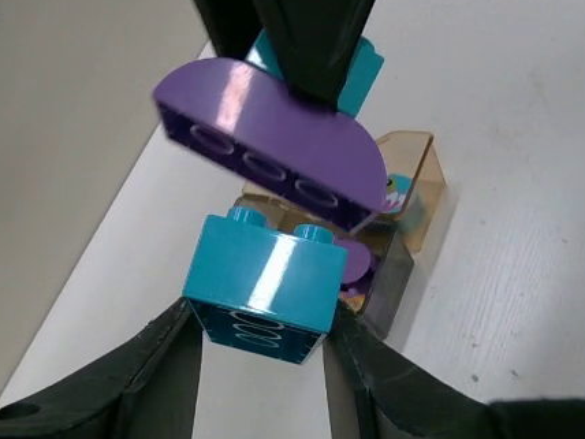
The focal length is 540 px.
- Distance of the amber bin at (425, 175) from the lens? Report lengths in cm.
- Approximately 43.3 centimetres.
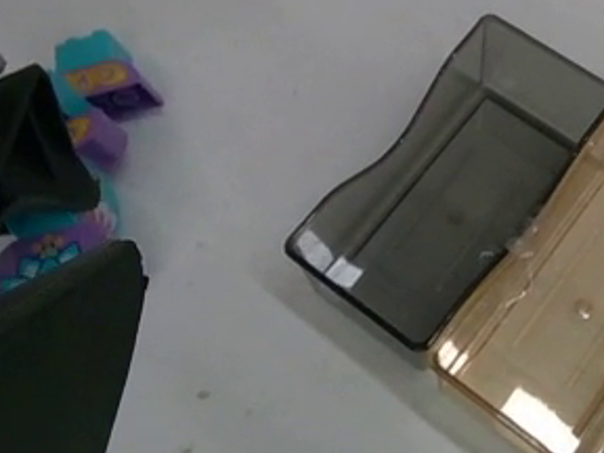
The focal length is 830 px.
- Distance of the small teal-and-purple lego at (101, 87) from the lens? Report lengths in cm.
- Approximately 45.2 centimetres.
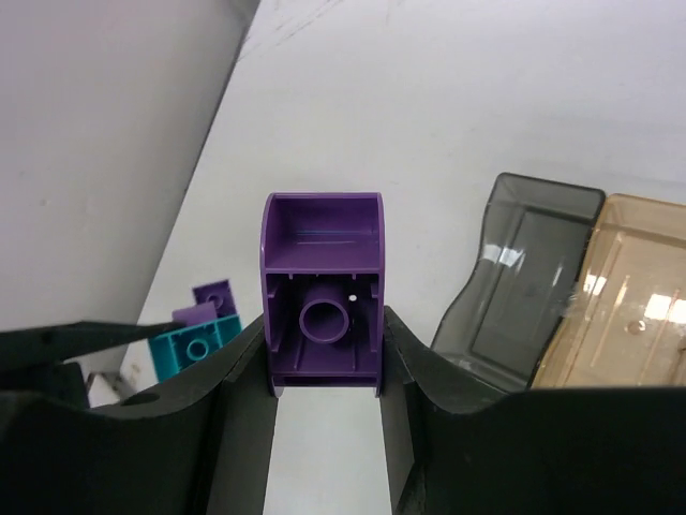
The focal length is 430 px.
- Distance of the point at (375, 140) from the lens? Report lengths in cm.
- Approximately 50.1 centimetres.
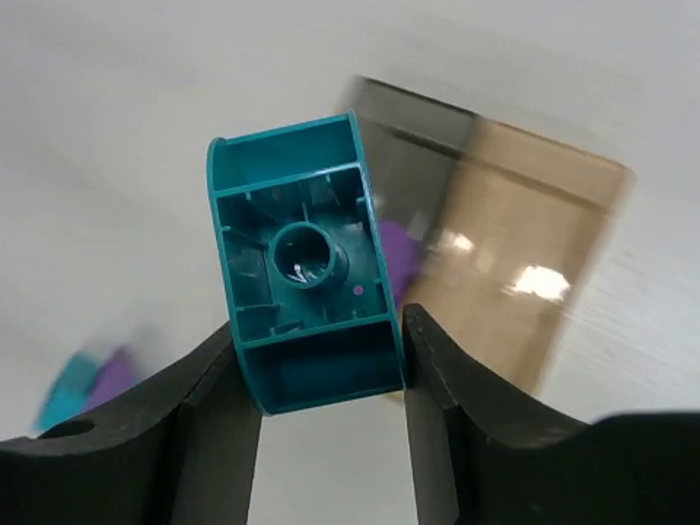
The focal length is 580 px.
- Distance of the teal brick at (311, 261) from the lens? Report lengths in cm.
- Approximately 12.9 centimetres.
